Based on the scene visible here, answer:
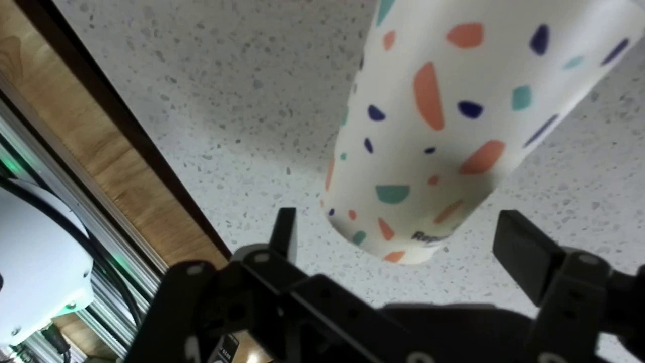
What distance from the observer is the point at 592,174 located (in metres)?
0.19

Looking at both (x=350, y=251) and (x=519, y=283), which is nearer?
(x=519, y=283)

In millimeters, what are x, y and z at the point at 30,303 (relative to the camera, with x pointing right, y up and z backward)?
(-276, -113, -347)

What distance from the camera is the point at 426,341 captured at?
0.243 feet

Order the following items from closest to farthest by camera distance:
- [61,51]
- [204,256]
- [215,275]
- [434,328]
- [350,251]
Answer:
[434,328] < [215,275] < [350,251] < [61,51] < [204,256]

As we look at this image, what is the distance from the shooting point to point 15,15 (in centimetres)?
34.6

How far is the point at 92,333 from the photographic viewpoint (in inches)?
17.93

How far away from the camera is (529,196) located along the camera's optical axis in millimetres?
196

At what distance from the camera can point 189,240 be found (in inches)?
16.94

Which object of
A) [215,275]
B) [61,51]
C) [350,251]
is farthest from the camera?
[61,51]

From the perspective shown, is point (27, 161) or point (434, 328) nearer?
point (434, 328)

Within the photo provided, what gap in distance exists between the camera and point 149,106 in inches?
7.77

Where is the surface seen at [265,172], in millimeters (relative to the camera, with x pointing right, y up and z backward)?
(-33, 6, -205)

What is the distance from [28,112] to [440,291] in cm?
42.5

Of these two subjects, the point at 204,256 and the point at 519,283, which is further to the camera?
the point at 204,256

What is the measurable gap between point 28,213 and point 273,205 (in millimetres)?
289

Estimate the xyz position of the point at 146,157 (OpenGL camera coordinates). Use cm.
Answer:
(-19.4, 2.8, -40.0)

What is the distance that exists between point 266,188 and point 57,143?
311mm

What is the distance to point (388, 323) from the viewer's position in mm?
78

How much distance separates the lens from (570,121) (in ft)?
0.59

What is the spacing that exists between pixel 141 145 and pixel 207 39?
261mm

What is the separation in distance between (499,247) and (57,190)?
0.41 meters

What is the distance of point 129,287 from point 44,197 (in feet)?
0.42
